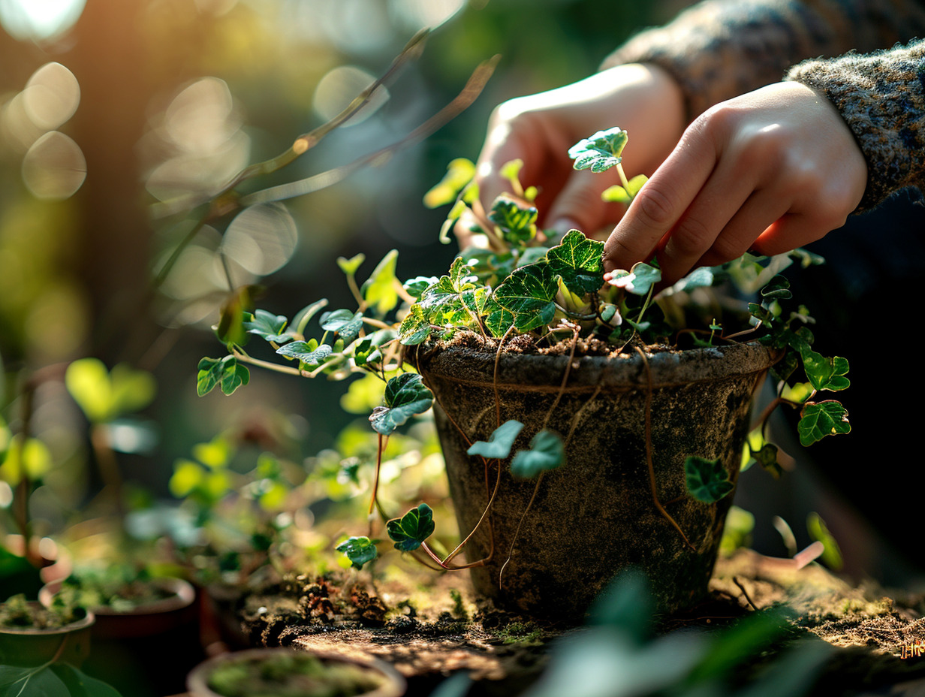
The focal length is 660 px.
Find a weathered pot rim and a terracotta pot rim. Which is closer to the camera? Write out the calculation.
Weathered pot rim: at (594, 366), depth ≈ 28.0 cm
Terracotta pot rim: at (154, 607), depth ≈ 39.0 cm
Compare the depths: 28.0 < 39.0
Answer: weathered pot rim
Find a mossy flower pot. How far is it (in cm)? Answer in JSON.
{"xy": [594, 470], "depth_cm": 29.6}
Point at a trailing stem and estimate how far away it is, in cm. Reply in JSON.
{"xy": [649, 448], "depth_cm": 28.9}
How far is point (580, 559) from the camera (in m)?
0.31
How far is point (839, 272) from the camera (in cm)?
45.6
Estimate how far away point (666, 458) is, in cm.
29.9
